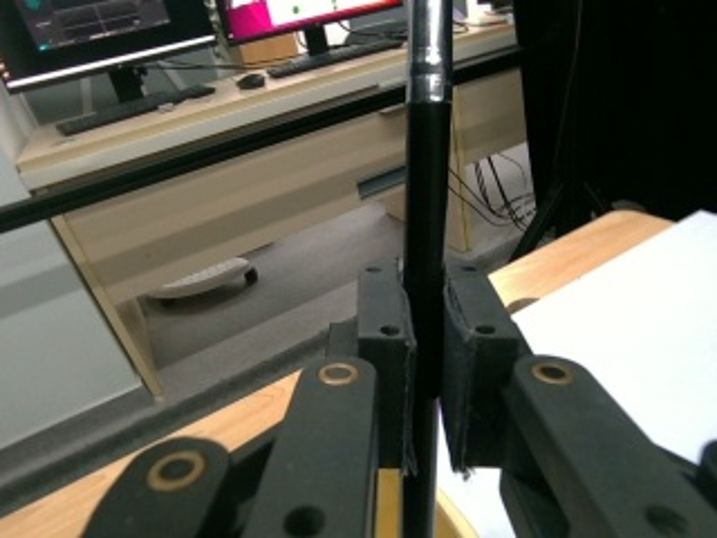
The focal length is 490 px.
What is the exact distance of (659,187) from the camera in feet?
4.632

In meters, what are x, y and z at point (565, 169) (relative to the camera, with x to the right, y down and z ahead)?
(0.618, -0.297, 1.432)

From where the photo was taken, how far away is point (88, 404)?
4.517 feet

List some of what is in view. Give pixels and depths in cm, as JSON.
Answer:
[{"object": "thin black rod", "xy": [426, 225], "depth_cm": 9.5}]

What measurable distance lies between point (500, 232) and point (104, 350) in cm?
144.9

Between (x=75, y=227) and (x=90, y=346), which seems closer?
(x=75, y=227)

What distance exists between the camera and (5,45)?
1325mm

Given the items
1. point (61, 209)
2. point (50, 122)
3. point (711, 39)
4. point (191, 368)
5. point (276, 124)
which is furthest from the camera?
point (50, 122)

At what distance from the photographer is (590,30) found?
4.097ft

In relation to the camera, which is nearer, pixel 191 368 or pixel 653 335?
pixel 653 335

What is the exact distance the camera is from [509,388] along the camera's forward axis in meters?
0.073

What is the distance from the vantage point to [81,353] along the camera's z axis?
1.307 m

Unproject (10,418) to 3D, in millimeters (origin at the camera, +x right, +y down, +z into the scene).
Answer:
(-918, 394, 1291)

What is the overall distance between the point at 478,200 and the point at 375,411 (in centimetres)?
184.9

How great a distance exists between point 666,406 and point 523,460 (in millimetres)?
341

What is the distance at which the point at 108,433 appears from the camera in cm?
136.2

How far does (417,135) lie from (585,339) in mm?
383

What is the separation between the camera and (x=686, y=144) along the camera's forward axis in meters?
1.300
